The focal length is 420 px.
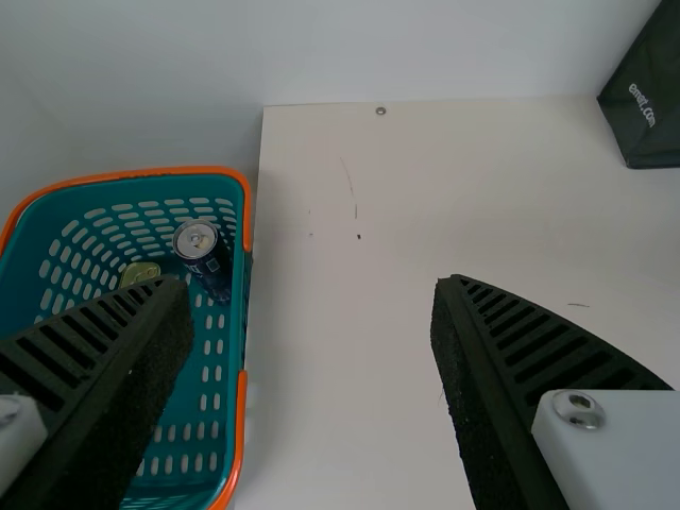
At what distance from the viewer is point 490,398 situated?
7.7cm

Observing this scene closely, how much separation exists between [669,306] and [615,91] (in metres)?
0.297

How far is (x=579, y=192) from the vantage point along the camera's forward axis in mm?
524

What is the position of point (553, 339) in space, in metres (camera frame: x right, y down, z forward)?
(0.046, 0.020, 0.090)

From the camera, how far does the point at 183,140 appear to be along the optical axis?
665mm

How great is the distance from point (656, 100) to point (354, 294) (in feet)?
1.413

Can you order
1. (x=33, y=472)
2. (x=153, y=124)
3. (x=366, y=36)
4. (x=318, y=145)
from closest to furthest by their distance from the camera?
(x=33, y=472) < (x=366, y=36) < (x=318, y=145) < (x=153, y=124)

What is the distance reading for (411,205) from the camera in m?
0.524

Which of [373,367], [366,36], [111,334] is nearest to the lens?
[111,334]

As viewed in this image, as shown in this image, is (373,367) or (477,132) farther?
(477,132)

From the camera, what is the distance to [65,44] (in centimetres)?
51.4

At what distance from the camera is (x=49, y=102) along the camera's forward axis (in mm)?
588

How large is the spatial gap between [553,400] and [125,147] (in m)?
0.743

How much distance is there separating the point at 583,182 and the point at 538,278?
0.160 m

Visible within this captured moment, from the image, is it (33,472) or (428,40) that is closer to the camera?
(33,472)

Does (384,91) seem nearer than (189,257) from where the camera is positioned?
No

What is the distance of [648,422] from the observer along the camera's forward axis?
2.49 inches

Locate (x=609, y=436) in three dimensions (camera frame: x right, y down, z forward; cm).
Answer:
(4.0, 2.8, 6.1)

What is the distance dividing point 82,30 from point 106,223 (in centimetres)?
23.9

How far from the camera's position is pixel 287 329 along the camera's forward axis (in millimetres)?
456

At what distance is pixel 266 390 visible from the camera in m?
0.428

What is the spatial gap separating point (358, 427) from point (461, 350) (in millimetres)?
352

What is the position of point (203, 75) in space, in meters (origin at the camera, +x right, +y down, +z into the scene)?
(-0.186, -0.235, 0.560)
